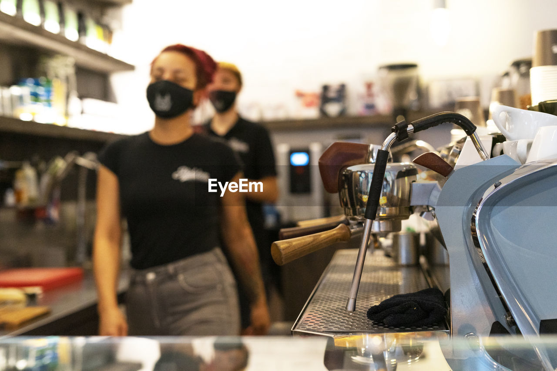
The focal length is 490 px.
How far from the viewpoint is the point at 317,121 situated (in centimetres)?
306

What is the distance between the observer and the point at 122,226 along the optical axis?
1.41 m

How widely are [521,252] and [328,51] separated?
9.37 ft

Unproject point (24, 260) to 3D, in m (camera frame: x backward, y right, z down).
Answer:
(-2.27, -1.19, 0.35)

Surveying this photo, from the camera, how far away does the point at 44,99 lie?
2.23 metres

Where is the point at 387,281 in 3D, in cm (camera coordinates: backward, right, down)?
(-75, 17, 15)

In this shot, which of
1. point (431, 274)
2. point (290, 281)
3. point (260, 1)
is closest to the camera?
point (431, 274)

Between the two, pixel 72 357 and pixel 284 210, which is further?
pixel 284 210

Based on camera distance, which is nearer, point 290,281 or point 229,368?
point 229,368

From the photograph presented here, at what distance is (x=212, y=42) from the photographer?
10.7 feet

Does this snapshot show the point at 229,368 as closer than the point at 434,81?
Yes

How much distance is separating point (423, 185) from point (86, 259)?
234 cm

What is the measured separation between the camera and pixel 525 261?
522 millimetres

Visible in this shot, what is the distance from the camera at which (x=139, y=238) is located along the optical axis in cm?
132

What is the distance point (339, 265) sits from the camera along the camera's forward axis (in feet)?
2.65

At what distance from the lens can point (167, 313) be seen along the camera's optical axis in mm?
1279

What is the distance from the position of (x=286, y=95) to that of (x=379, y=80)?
0.60m

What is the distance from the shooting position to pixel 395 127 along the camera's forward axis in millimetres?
557

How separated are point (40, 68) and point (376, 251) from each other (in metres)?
2.10

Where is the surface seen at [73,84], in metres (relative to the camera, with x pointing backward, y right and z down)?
(-2.68, -1.13, -0.56)

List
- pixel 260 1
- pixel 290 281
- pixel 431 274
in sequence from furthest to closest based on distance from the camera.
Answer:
pixel 260 1 → pixel 290 281 → pixel 431 274

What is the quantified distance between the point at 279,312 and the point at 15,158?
4.71 ft

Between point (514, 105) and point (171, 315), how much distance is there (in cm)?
99
